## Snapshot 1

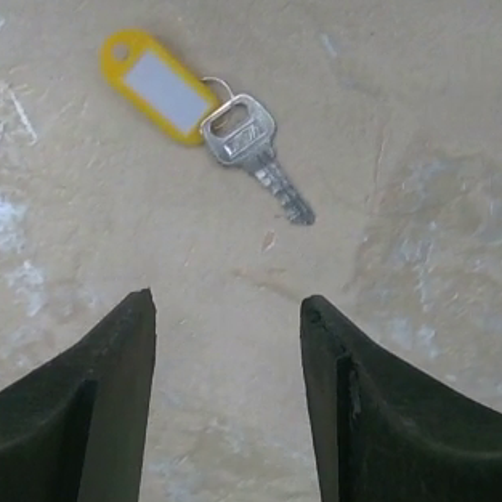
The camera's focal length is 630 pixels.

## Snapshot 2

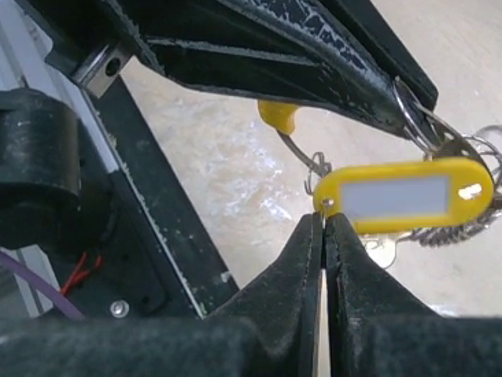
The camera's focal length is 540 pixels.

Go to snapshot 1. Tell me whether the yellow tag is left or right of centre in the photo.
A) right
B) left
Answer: B
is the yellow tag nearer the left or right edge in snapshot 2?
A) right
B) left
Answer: A
